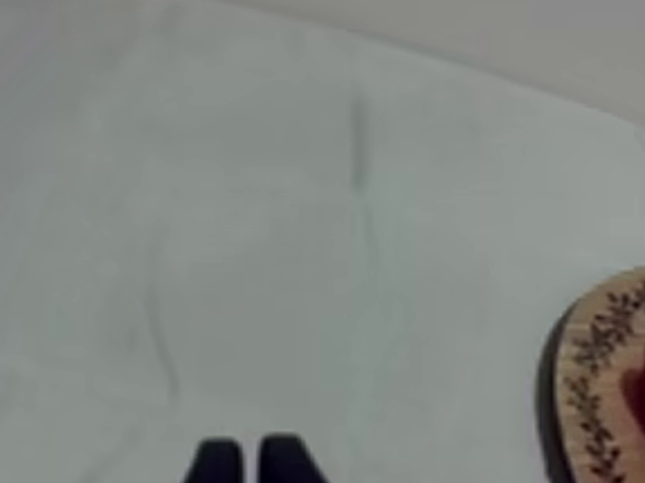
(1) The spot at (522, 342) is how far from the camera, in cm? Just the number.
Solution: 43.0
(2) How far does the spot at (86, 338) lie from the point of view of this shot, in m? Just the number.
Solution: 0.358
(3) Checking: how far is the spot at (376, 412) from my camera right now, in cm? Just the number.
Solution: 37.2
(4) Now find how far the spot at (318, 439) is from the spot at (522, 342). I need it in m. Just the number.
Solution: 0.132
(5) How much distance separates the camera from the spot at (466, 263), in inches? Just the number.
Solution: 18.4
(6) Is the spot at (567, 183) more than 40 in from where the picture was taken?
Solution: No
